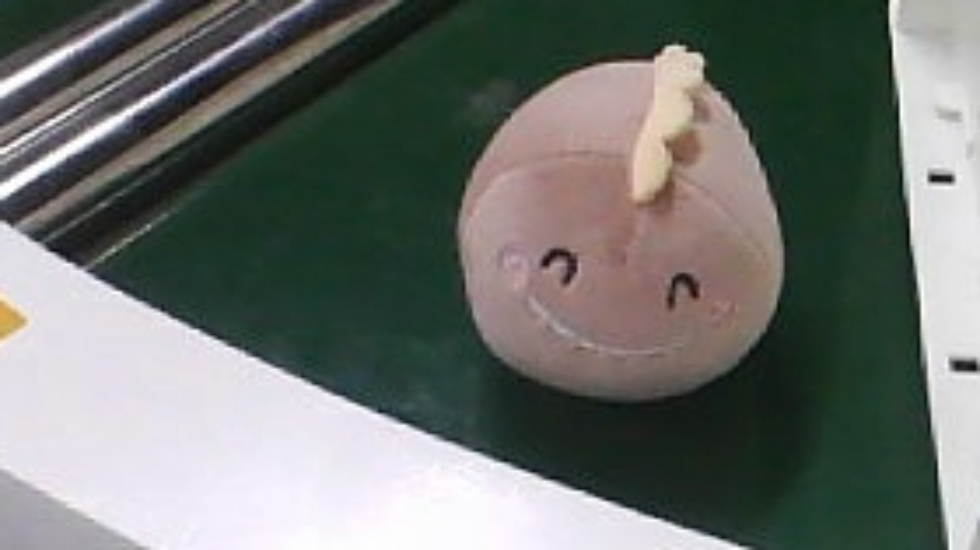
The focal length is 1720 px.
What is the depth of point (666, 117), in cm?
40.8
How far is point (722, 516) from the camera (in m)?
0.433
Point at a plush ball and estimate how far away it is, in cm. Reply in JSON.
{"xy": [617, 215], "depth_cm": 40.3}
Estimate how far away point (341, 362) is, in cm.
47.4
